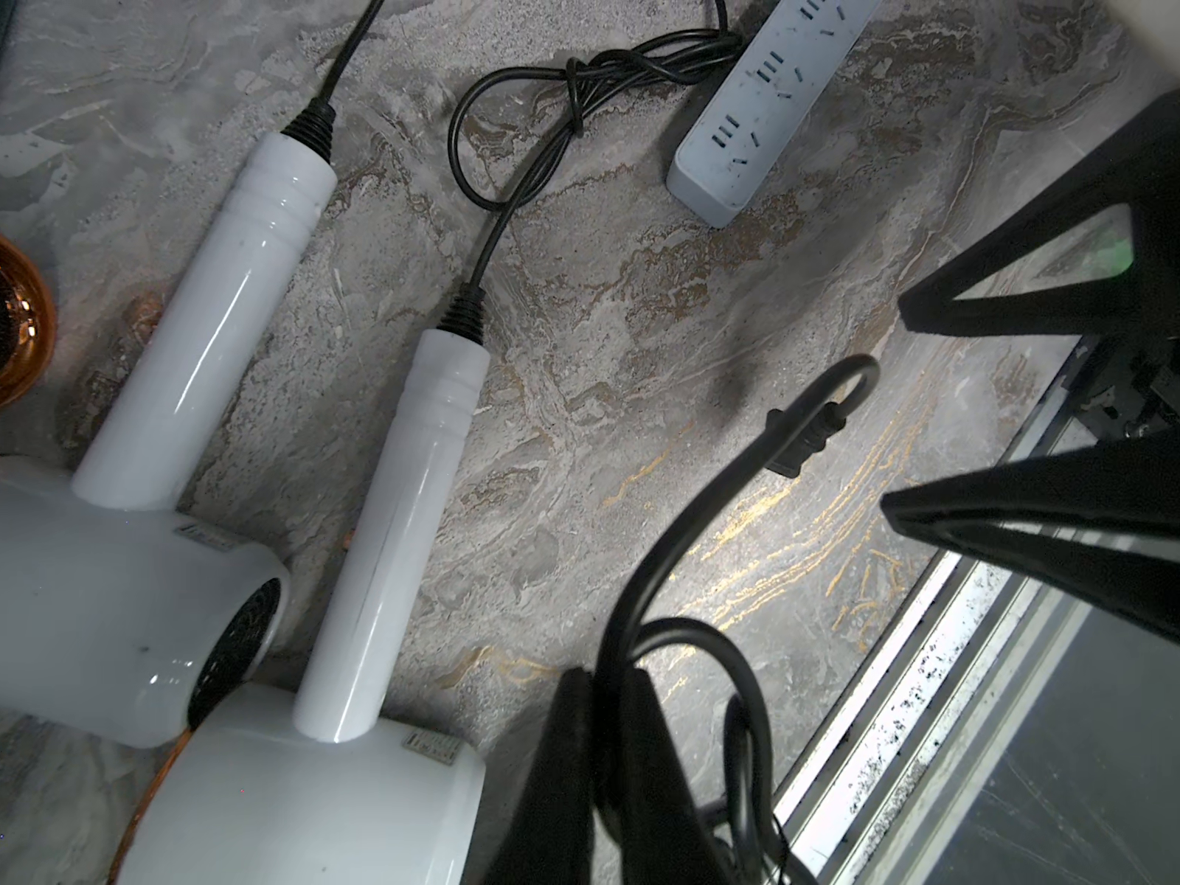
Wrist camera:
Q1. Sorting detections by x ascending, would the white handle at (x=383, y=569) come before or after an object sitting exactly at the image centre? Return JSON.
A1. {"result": "before"}

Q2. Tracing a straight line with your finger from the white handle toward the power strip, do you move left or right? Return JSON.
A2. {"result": "right"}

